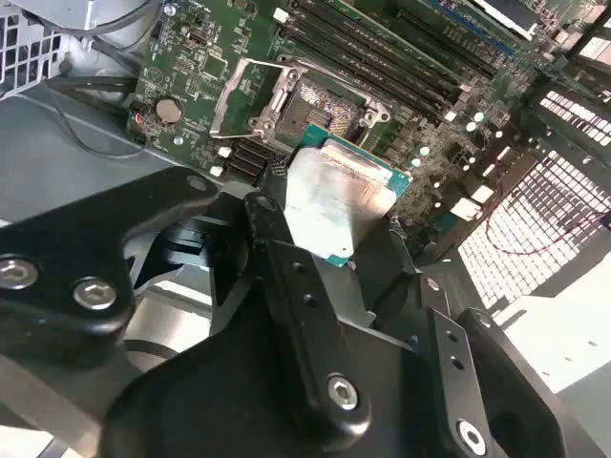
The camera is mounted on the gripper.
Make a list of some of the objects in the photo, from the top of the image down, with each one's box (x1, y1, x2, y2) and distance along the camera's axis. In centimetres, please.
1. black cable: [37, 0, 159, 36], 23.0 cm
2. green motherboard: [128, 0, 600, 229], 28.2 cm
3. black cable: [92, 37, 140, 74], 29.9 cm
4. black cable: [47, 76, 137, 93], 30.9 cm
5. red wire: [485, 212, 604, 256], 23.9 cm
6. black cable: [123, 339, 179, 360], 37.8 cm

